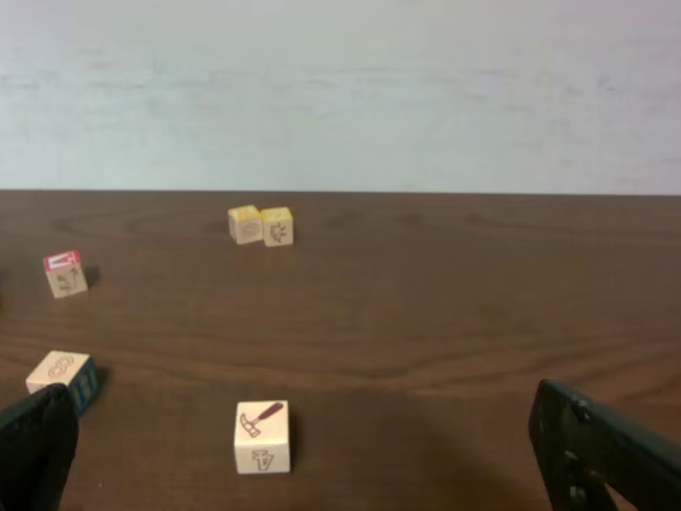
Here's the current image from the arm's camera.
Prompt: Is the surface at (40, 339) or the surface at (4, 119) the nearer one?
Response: surface at (40, 339)

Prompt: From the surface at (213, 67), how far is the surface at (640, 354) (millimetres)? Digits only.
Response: 497

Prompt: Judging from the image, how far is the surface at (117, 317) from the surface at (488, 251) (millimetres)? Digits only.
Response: 358

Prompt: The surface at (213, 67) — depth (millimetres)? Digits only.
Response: 524

